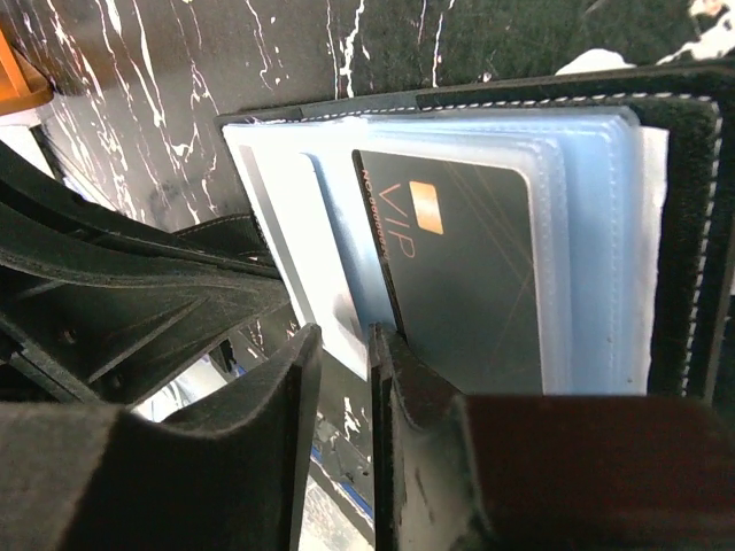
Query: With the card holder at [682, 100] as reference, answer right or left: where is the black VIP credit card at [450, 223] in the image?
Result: left
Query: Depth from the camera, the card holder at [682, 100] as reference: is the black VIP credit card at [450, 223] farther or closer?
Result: farther
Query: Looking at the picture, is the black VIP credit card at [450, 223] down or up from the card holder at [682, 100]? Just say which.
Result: down
